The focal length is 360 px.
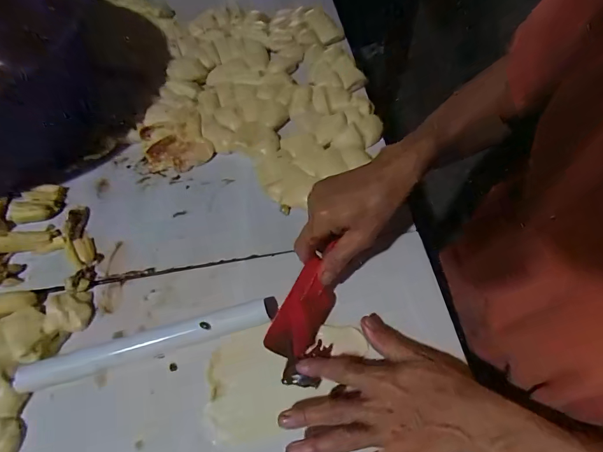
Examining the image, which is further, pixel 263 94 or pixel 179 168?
pixel 263 94

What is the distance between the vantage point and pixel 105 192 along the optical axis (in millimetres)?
499

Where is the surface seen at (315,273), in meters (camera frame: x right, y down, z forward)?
(0.015, 0.046, 0.352)

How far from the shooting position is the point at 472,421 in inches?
10.68

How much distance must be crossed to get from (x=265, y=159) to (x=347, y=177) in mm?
177

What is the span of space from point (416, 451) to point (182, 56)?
0.642 meters

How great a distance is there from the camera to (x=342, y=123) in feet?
1.741

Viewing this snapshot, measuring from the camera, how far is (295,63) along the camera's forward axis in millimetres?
615

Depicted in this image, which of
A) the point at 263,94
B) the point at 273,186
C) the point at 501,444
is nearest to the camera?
the point at 501,444

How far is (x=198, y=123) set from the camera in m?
0.531

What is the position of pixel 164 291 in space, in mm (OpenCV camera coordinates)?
(-151, 74, 418)

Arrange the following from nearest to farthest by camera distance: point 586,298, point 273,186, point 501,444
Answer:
point 501,444, point 586,298, point 273,186

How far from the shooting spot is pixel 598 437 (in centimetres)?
25.2

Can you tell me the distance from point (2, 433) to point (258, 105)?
0.459m

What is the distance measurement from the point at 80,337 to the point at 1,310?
8.4 cm

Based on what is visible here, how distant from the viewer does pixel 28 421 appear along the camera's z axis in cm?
36.9

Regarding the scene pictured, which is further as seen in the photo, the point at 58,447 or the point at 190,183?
the point at 190,183

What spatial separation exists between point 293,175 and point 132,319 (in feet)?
0.821

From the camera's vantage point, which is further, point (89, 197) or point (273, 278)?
point (89, 197)

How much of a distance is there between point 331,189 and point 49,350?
12.75 inches

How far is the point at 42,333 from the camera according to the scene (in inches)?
15.01

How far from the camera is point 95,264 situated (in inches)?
17.15

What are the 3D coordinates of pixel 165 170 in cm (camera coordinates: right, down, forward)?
(-18.2, -7.4, 50.4)
